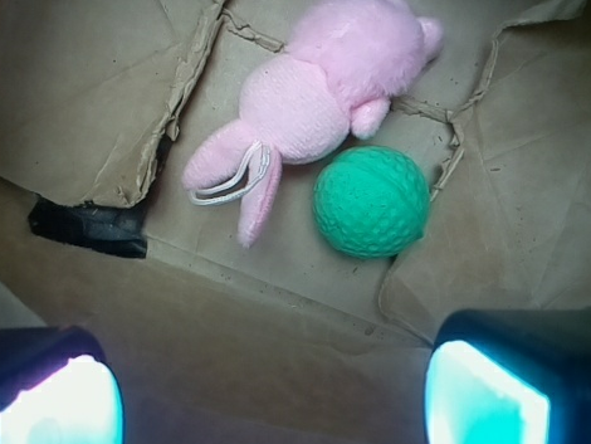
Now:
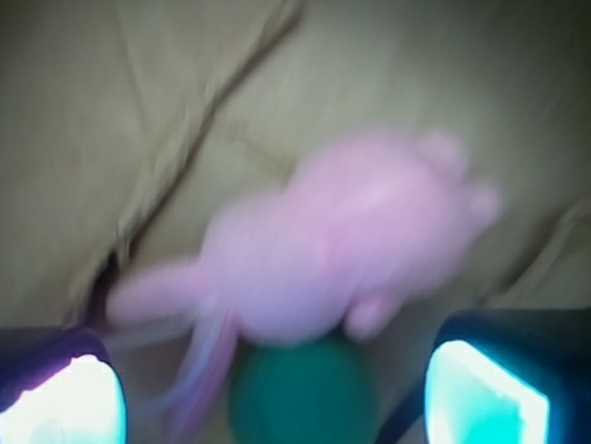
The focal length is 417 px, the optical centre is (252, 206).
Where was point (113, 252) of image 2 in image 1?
[167, 129]
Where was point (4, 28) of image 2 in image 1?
out of view
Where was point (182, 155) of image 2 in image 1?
[207, 48]
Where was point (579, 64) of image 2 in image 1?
out of view
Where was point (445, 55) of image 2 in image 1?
out of view
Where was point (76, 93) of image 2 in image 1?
[117, 20]
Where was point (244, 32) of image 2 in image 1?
out of view
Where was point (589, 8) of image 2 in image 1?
out of view
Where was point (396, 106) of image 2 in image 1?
out of view
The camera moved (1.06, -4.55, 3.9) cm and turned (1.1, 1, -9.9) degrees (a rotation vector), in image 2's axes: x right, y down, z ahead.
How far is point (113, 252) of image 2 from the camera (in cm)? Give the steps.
In image 1: (167, 129)
Lens distortion: small
Without the rotation = (167, 129) rotated by (-1.1, -1, 9.9) degrees = (174, 123)
Shift in y = 123 - 252 = -129 px
Pixels from centre = 123 - 206 = -83 px
Depth = (focal length * move down - pixels from centre * move ahead) / shift = (417 * (-4.55) - (-83) * 3.9) / (-129) = (-1897.35 - (-323.7)) / (-129) = -1573.65 / (-129) = 12.2 cm
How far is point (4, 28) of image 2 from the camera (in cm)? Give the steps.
In image 1: out of view, so can't triangulate
Depth by eye ≈ 12.6 cm
